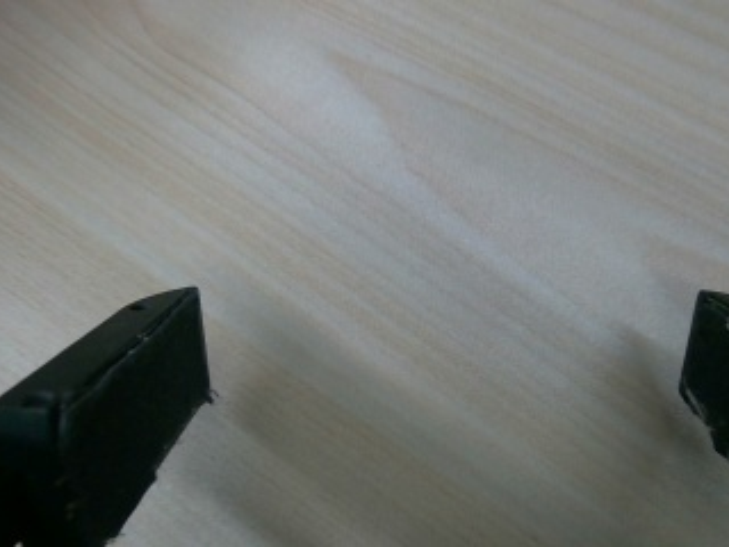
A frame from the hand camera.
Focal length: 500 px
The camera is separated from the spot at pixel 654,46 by 0.117 metres.
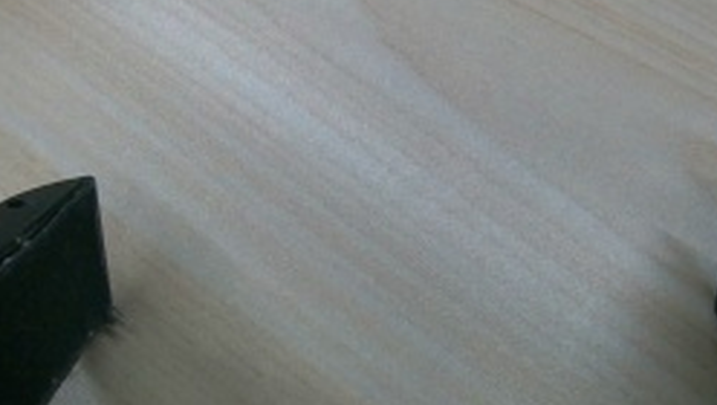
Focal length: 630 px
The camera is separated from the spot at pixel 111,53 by 0.114 metres.
